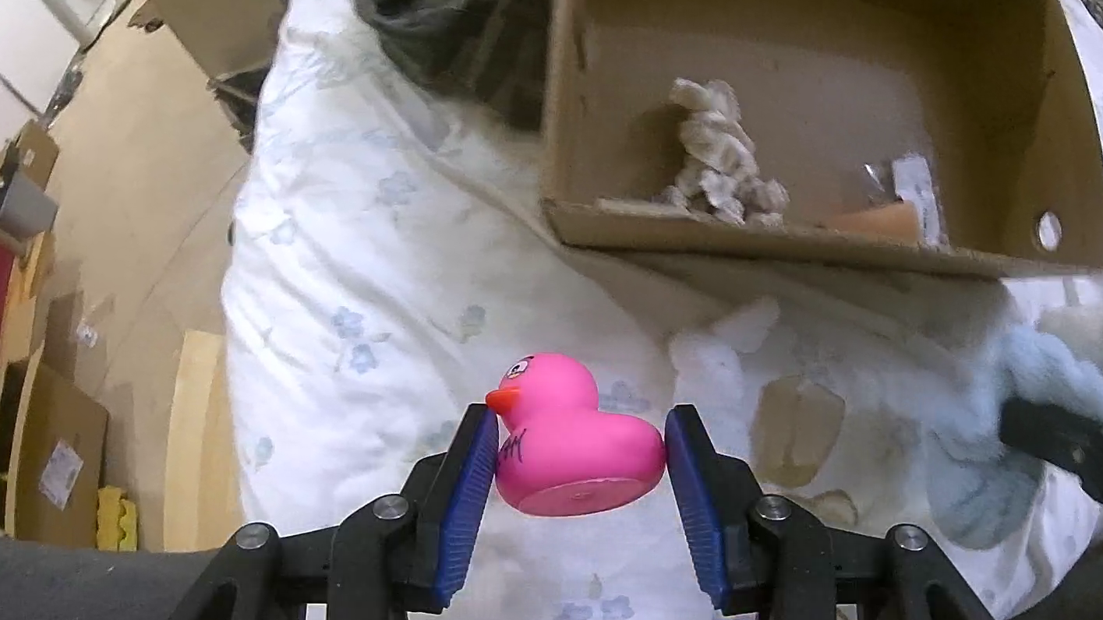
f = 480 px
the pink rubber duck est. width:
3.6 centimeters
the pink rubber duck range from camera:
10.5 centimeters
the bed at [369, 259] depth estimate:
21.6 centimeters
